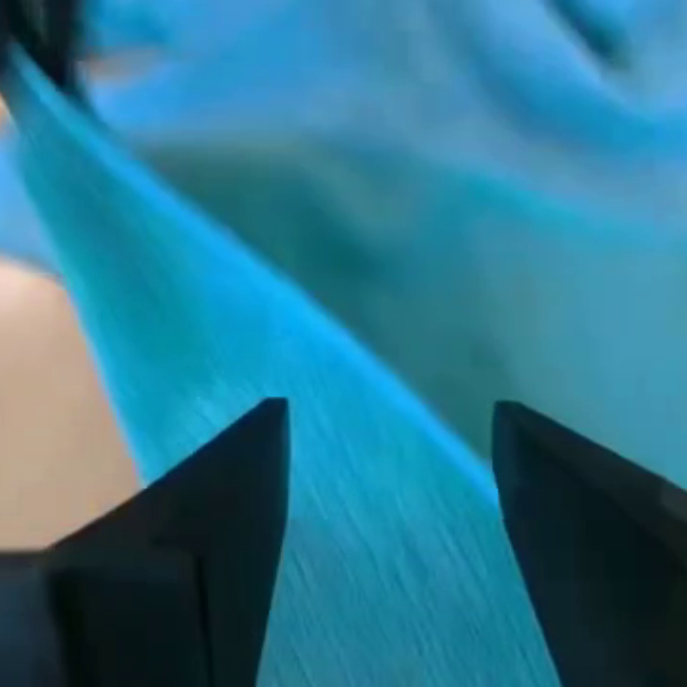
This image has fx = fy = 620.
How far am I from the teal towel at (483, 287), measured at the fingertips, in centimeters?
13.2

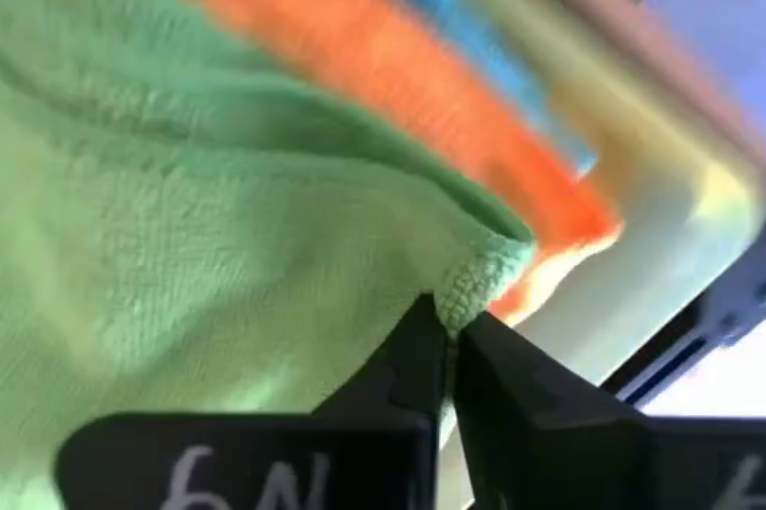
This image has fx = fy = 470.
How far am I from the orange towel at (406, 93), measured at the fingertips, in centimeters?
6.2

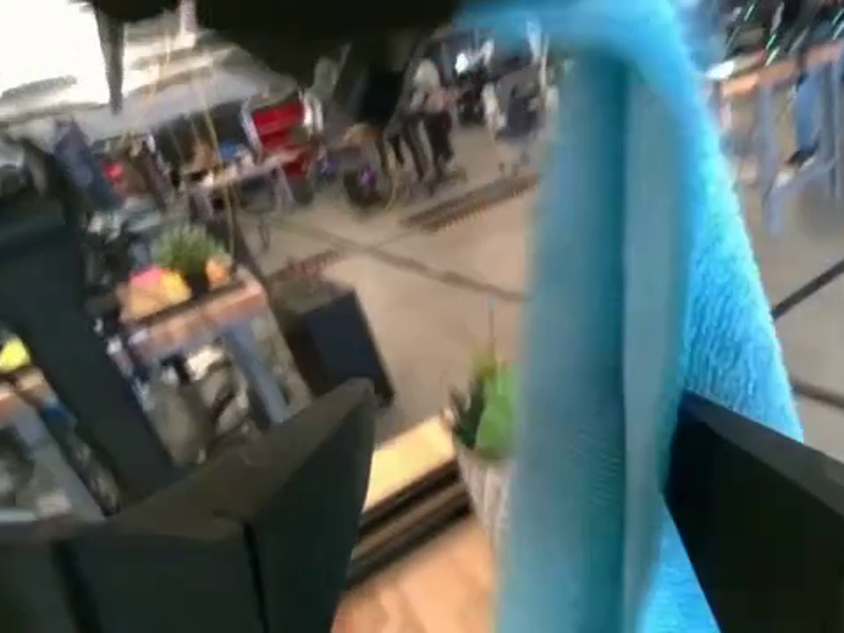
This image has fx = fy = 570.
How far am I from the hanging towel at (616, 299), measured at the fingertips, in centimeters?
3.0

